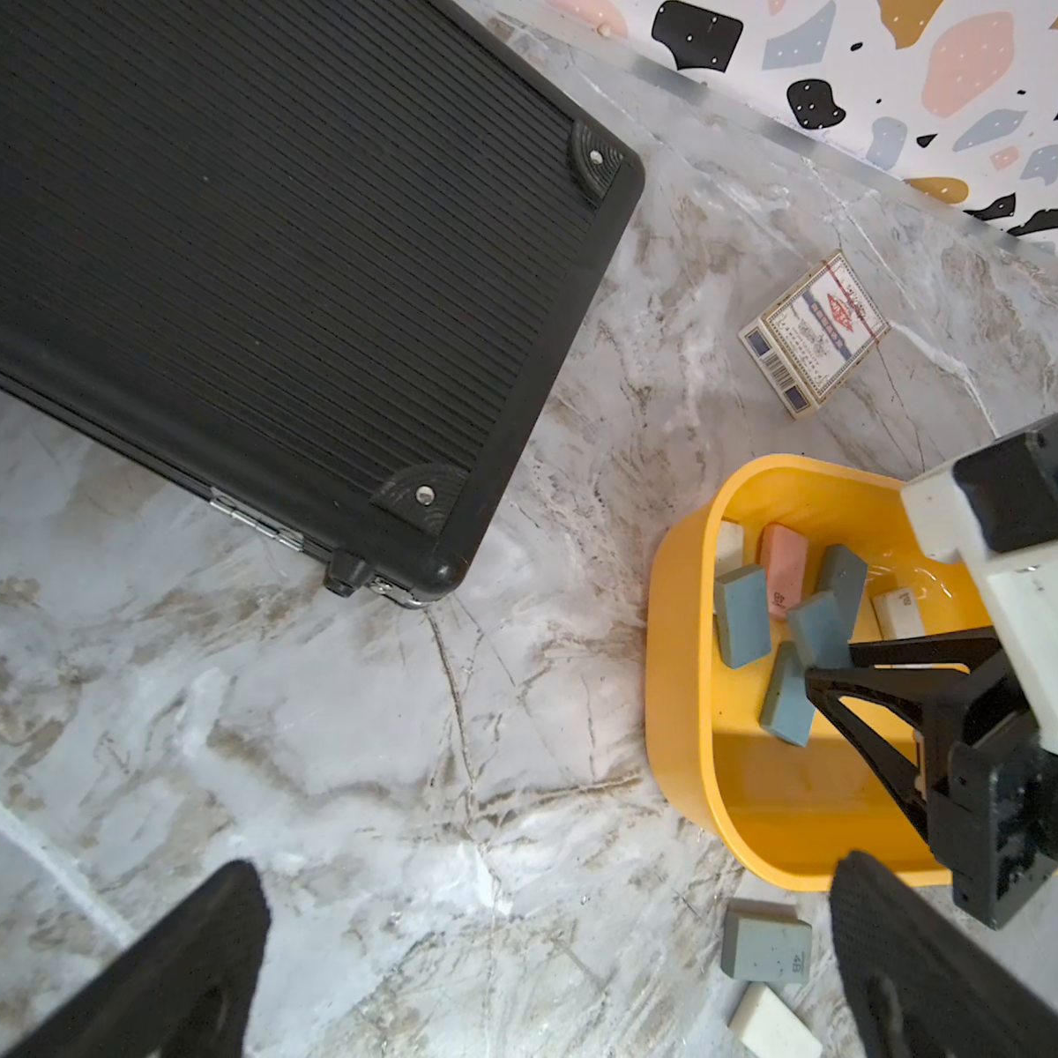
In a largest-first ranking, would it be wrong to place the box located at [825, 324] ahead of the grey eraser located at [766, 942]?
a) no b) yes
a) no
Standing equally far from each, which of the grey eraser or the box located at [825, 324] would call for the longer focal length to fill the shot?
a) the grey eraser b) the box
a) the grey eraser
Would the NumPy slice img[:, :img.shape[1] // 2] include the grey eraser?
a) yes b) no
b) no
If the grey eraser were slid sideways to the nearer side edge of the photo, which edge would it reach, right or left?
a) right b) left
a) right
